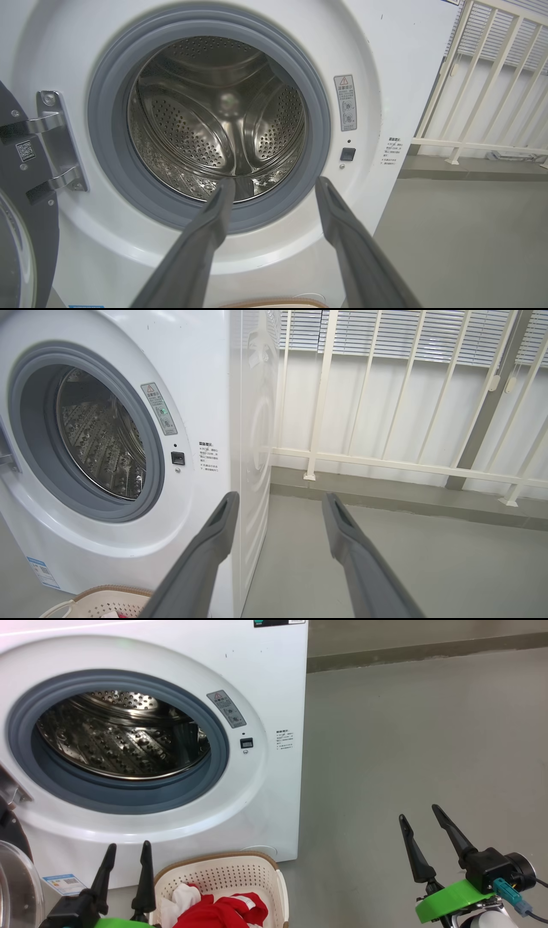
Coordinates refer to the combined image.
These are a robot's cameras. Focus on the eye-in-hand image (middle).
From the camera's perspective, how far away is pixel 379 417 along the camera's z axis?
123.9 centimetres

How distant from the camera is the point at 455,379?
3.629 ft

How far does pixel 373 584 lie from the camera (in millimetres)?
61

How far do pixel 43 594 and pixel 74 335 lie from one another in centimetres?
73.2

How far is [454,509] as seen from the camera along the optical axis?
109.2 centimetres

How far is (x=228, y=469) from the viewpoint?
332 mm

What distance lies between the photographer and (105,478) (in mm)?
649

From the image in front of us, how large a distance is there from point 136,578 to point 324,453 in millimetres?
1066

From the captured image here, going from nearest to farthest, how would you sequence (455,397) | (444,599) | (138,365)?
1. (138,365)
2. (444,599)
3. (455,397)

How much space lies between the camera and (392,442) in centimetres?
127.6

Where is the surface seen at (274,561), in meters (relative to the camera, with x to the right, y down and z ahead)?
(0.007, 0.296, 0.770)

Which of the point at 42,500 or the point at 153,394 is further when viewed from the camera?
the point at 42,500

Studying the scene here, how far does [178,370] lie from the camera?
28.3 cm

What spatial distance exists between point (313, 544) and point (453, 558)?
1.919 feet

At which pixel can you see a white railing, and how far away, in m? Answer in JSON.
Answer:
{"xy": [384, 462], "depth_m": 1.209}

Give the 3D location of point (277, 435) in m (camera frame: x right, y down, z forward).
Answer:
(0.034, -0.289, 1.336)

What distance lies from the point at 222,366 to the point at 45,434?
1.531ft

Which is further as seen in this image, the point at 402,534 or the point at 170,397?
the point at 402,534
